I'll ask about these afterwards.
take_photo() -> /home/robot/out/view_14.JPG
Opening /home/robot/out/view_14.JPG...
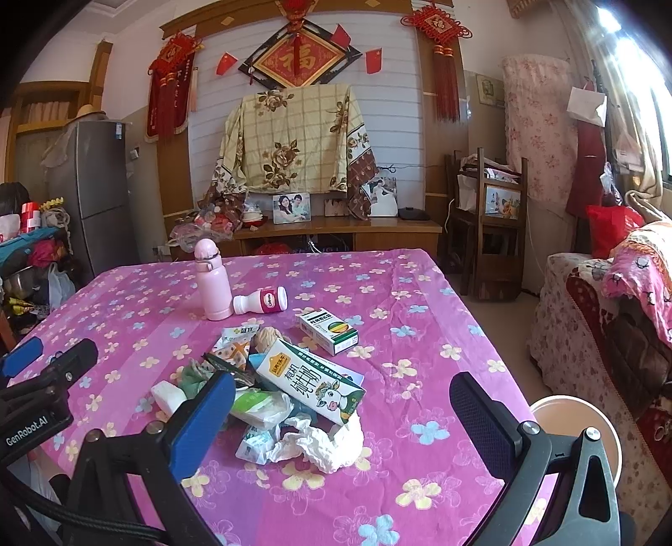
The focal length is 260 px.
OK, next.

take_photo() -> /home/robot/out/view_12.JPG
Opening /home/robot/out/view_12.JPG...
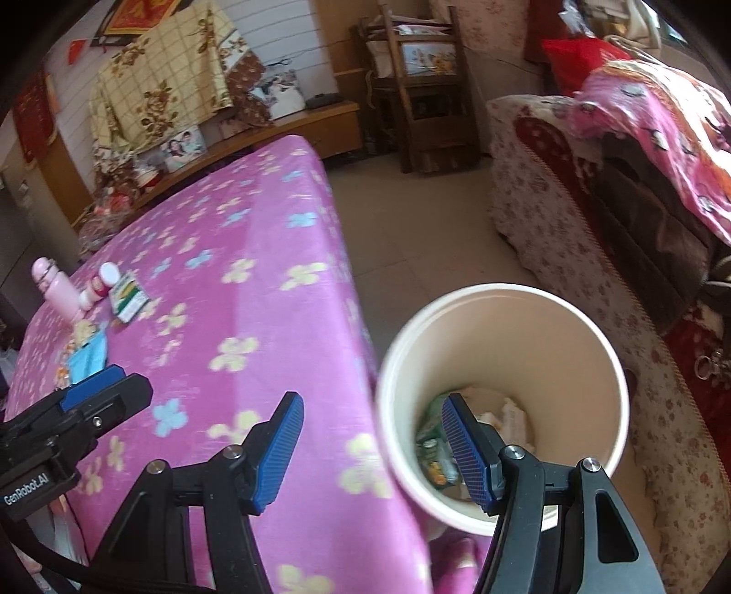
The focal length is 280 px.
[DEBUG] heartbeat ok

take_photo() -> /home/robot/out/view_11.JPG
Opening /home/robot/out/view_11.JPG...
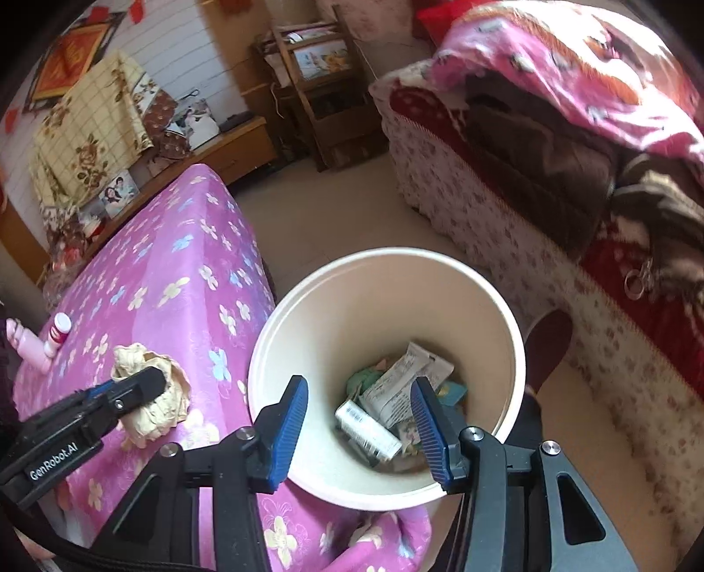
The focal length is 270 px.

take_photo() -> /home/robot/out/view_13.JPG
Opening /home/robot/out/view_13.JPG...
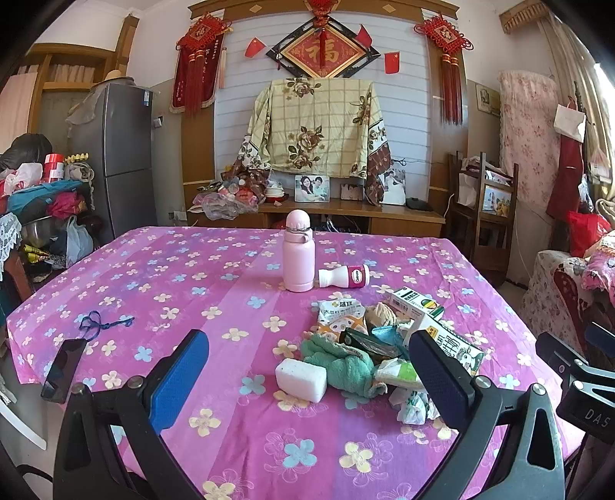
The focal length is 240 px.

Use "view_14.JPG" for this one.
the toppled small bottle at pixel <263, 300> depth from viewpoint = 0.500m
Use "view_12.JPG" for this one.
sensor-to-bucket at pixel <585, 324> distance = 0.247m
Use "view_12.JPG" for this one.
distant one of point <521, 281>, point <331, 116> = point <331, 116>
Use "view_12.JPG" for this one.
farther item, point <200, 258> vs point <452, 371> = point <452, 371>
